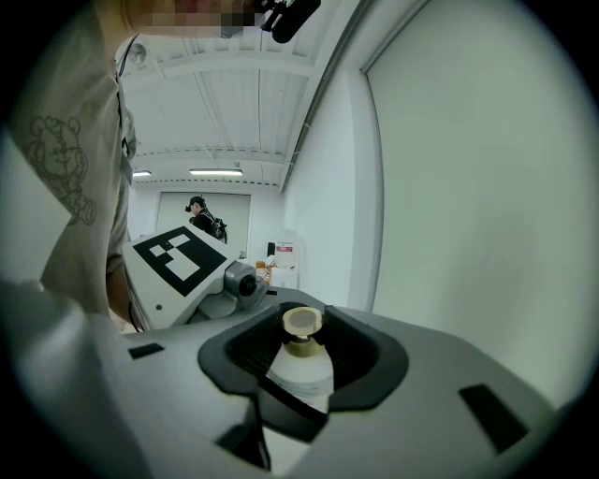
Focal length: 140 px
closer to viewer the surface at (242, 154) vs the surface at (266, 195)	surface at (242, 154)
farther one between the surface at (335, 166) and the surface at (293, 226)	surface at (293, 226)
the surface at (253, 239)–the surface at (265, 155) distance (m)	2.64
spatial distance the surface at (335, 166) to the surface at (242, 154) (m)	2.48
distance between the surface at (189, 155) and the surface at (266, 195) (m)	2.54
